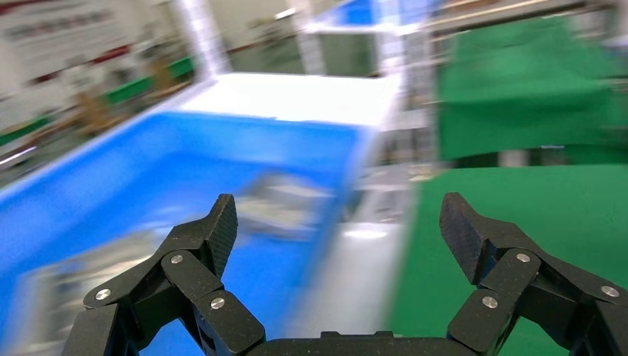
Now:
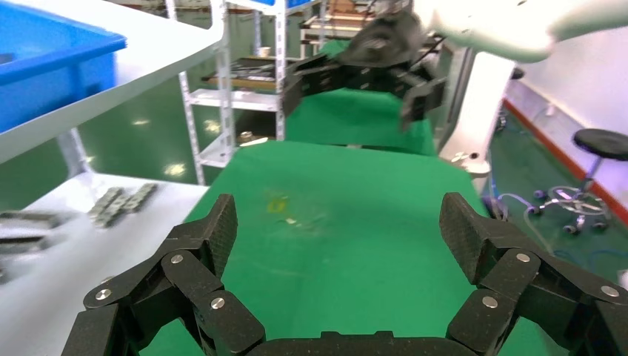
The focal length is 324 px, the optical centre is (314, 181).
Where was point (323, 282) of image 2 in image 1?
out of view
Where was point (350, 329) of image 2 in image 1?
out of view
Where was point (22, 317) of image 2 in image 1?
out of view
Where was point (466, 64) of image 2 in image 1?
out of view
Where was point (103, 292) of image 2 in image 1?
on the gripper
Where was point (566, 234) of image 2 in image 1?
out of view
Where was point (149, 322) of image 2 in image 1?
on the gripper
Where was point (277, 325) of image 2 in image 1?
out of view
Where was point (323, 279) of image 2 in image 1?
out of view
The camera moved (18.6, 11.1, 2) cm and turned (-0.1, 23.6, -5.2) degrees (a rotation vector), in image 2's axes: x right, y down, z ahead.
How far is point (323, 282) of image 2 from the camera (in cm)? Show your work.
In image 1: out of view, so can't triangulate
Estimated depth ≈ 49.2 cm
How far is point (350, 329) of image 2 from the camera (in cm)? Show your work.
In image 1: out of view, so can't triangulate
Estimated depth ≈ 43.1 cm
